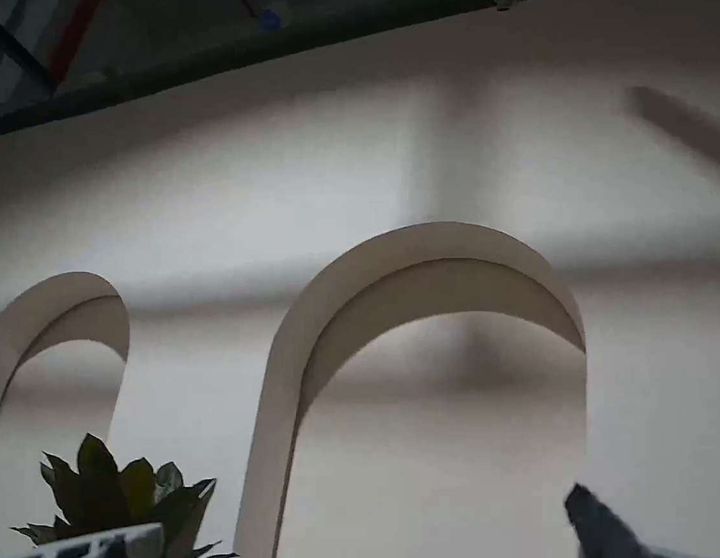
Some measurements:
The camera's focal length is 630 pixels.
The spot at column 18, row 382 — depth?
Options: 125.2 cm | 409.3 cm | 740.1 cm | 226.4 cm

226.4 cm

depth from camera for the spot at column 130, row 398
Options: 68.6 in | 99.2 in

68.6 in

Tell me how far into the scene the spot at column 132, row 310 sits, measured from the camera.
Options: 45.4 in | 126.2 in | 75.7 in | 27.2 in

75.7 in

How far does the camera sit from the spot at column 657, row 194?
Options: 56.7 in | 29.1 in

56.7 in

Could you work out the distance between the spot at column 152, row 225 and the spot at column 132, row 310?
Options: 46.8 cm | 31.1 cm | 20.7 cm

31.1 cm

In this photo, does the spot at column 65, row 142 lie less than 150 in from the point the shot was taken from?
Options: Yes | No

Yes

